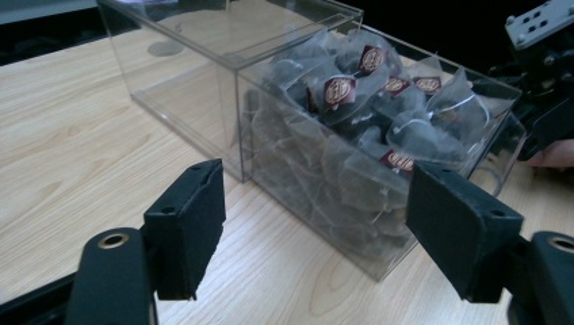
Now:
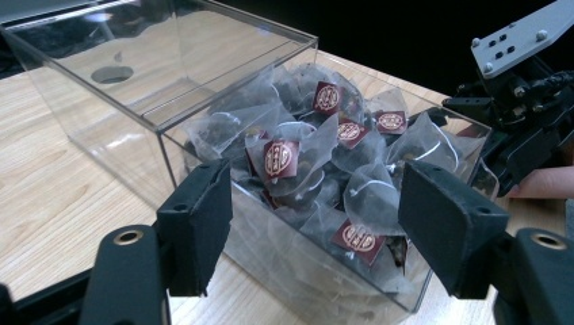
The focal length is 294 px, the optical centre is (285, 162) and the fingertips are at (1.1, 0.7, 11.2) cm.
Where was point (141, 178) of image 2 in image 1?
[195, 132]
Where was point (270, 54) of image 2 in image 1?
[320, 23]
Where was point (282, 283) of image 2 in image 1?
[325, 214]
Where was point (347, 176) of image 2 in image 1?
[388, 122]
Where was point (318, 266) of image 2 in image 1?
[367, 180]
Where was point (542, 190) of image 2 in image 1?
[565, 158]
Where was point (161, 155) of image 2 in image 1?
[234, 92]
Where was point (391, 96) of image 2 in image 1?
[429, 63]
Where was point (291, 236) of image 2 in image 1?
[345, 155]
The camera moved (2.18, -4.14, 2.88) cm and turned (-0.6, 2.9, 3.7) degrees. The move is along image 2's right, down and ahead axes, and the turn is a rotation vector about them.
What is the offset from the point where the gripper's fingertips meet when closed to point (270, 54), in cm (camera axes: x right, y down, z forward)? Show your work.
Same point in image 1: (320, 23)
Lens distortion: small
With the camera's turn undone = (320, 23) rotated by (0.6, -2.9, -3.7) degrees = (296, 18)
Shift in y = 18 - 54 = -36 px
Pixels from centre = 18 - 162 = -144 px
Depth = (focal length * move down - pixels from centre * move ahead) / shift = (294 * (-4.14) - (-144) * 2.88) / (-36) = (-1217.16 - (-414.72)) / (-36) = -802.44 / (-36) = 22.3 cm
Right of the camera = (x - centre x) * depth / focal length = (270 - 285) * 22.3 / 294 = -1.1 cm
Down from the camera = (y - centre y) * depth / focal length = (54 - 162) * 22.3 / 294 = -8.2 cm
From the fingertips = (right, down, depth) - fingertips = (-1.1, -8.2, 22.3) - (1.1, 0.7, 11.2) = (-2.2, -8.9, 11.1) cm
Between the fingers? no
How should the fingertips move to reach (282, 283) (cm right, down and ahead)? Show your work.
Same point in image 1: (325, 214)
Lens distortion: small
With the camera's turn undone = (325, 214) rotated by (0.6, -2.9, -3.7) degrees = (313, 208)
Shift in y = 208 - 283 = -75 px
Pixels from centre = 208 - 162 = 46 px
Depth = (focal length * move down - pixels from centre * move ahead) / shift = (294 * (-4.14) - 46 * 2.88) / (-75) = (-1217.16 - 132.48) / (-75) = -1349.64 / (-75) = 18.0 cm
Right of the camera = (x - centre x) * depth / focal length = (282 - 285) * 18.0 / 294 = -0.2 cm
Down from the camera = (y - centre y) * depth / focal length = (283 - 162) * 18.0 / 294 = 7.4 cm
From the fingertips = (right, down, depth) - fingertips = (-0.2, 7.4, 18.0) - (1.1, 0.7, 11.2) = (-1.3, 6.7, 6.8) cm
Between the fingers? no
